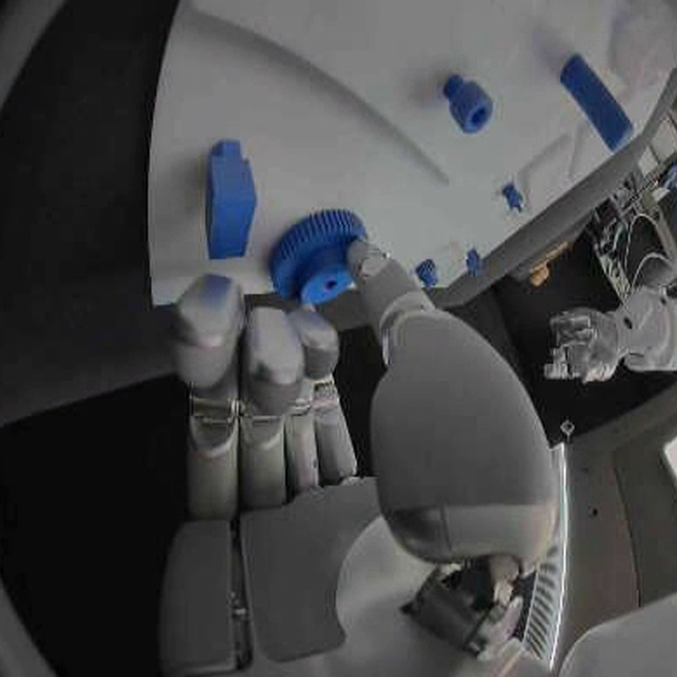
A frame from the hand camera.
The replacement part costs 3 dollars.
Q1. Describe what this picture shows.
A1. A grey robotic hand grips a blue toothed gear at the edge of a white surface with other blue parts on it, while another robot hand is visible in the background.

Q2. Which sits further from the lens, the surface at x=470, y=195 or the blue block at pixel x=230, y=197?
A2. It would be the surface at x=470, y=195.

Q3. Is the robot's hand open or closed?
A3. Partly closed

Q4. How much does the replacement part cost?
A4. The replacement part costs 3 dollars.

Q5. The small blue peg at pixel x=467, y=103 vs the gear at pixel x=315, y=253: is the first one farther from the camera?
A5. no

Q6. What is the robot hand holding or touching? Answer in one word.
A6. Gear

